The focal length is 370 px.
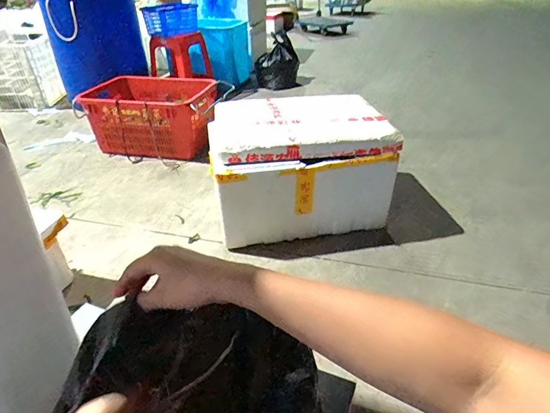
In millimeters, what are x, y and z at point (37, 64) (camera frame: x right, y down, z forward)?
(-1382, -826, 2163)

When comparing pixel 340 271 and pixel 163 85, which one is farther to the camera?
pixel 163 85

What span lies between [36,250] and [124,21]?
211.8 centimetres

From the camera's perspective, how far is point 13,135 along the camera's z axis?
1.916 m

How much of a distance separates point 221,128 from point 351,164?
466 millimetres

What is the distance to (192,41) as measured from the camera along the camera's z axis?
7.184ft

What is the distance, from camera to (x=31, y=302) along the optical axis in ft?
1.657

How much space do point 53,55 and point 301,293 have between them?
2.515 m

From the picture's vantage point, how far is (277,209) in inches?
45.88

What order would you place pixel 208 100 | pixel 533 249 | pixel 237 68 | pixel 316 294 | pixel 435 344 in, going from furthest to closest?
pixel 237 68, pixel 208 100, pixel 533 249, pixel 316 294, pixel 435 344

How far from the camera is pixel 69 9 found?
197.2 cm

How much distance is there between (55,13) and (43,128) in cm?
61.3

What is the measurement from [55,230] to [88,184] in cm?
62.3

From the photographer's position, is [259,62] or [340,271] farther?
[259,62]

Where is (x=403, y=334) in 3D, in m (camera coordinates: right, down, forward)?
(0.100, 0.099, 0.289)

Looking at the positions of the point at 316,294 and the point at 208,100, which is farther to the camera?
the point at 208,100

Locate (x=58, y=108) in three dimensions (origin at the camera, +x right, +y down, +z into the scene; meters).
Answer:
(-1.301, -0.591, 2.234)

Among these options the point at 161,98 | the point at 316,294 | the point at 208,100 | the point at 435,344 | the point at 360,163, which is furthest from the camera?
the point at 161,98

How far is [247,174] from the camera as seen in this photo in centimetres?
107.5

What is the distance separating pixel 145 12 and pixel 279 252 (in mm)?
1674

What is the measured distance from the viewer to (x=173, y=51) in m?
2.147

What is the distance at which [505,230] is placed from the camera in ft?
4.083

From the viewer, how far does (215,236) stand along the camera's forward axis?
1.260 m
